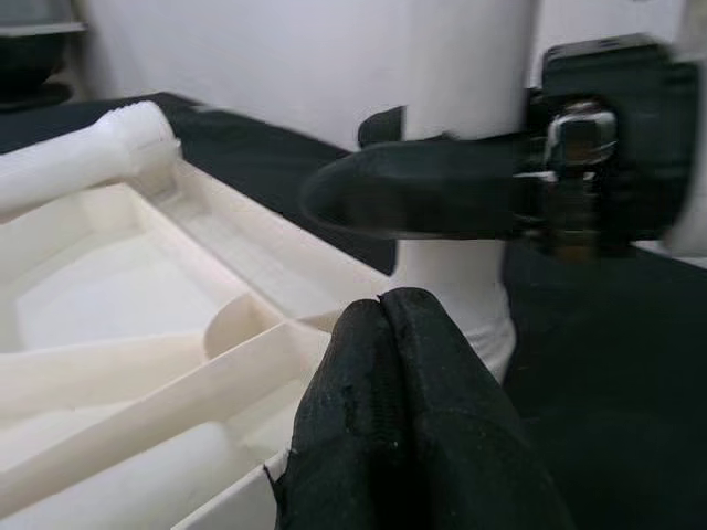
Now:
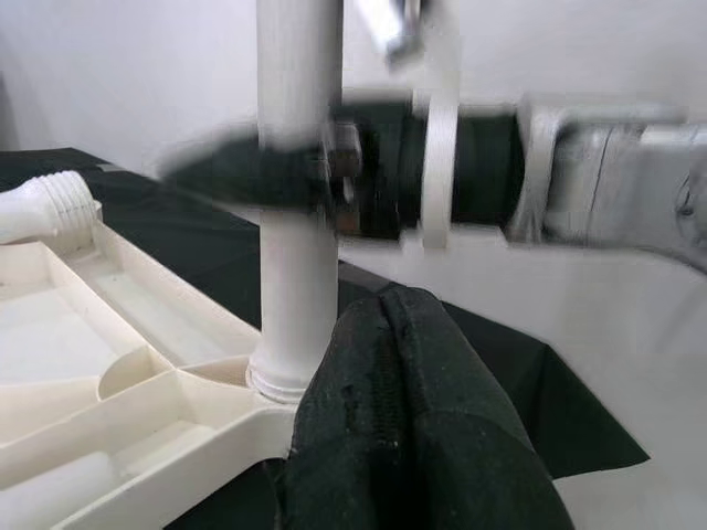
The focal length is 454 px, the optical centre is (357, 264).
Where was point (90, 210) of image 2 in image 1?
[169, 145]
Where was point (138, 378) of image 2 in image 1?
[244, 331]
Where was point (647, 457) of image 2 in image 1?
out of view
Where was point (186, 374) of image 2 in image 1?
[299, 327]
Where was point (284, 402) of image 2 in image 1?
hidden
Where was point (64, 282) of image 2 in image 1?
[153, 227]
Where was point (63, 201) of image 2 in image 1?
[140, 135]
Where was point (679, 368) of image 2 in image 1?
out of view
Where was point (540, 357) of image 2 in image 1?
out of view
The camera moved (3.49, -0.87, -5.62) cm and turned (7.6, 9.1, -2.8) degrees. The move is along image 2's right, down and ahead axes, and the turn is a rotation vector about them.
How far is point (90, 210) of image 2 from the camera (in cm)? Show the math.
Match in image 1: (169, 145)
Lens distortion: small
Without the rotation = (169, 145) rotated by (-7.6, -9.1, 2.8) degrees = (90, 189)
Disparity in y = 189 - 210 = -21 px
Pixels from centre = 189 - 264 = -75 px
Depth = (focal length * move down - pixels from centre * move ahead) / disparity = (454 * (-0.87) - (-75) * (-5.62)) / (-21) = (-394.98 - 421.5) / (-21) = -816.48 / (-21) = 38.9 cm
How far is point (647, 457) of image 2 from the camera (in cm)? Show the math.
Match in image 1: out of view, so can't triangulate
Depth by eye ≈ 36.5 cm
